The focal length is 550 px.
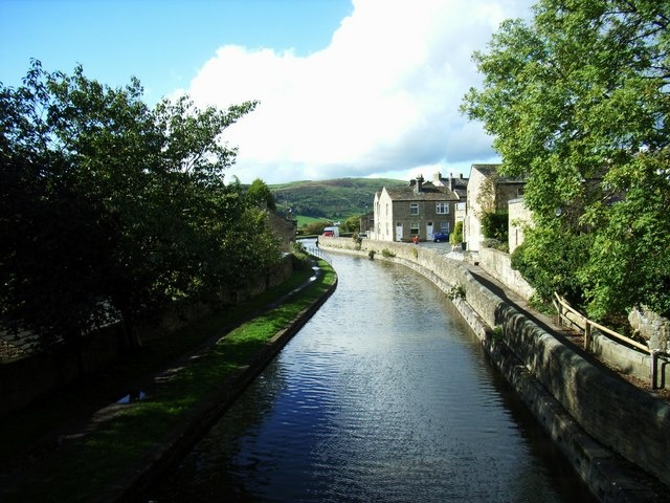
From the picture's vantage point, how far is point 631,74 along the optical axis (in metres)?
12.9

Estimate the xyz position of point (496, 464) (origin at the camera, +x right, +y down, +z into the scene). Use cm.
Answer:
(315, 415, 1072)

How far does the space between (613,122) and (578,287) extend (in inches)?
431

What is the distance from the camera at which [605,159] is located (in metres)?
12.8

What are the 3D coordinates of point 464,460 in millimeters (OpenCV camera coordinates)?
(2563, 4140, 10914)

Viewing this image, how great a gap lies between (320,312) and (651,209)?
19.5 m

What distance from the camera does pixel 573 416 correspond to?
1147 centimetres

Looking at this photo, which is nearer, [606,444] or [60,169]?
[606,444]

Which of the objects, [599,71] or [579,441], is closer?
[579,441]

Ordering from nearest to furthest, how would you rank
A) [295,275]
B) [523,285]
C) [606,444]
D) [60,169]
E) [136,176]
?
[606,444] < [60,169] < [136,176] < [523,285] < [295,275]

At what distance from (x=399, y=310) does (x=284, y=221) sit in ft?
115

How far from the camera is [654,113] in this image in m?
11.9

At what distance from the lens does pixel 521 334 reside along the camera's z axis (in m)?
16.4

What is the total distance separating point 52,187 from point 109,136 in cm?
238

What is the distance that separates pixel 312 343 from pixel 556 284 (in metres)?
9.81

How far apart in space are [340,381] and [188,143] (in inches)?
328

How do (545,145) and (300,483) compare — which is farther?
(545,145)

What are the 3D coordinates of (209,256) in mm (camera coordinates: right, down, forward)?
(-3330, 125, 14656)

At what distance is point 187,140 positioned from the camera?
15930 millimetres

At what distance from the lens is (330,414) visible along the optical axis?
541 inches

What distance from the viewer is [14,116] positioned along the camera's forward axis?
40.7 feet

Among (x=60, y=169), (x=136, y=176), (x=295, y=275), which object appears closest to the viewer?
(x=60, y=169)

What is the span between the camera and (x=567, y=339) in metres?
17.8
